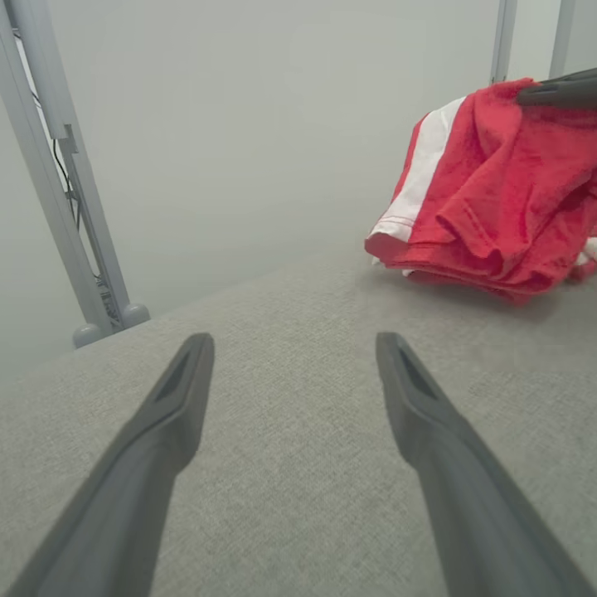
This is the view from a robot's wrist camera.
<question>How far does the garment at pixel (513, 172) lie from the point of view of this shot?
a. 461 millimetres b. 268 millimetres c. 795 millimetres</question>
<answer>b. 268 millimetres</answer>
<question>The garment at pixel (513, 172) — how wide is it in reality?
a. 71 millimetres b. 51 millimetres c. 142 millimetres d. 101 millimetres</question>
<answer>c. 142 millimetres</answer>
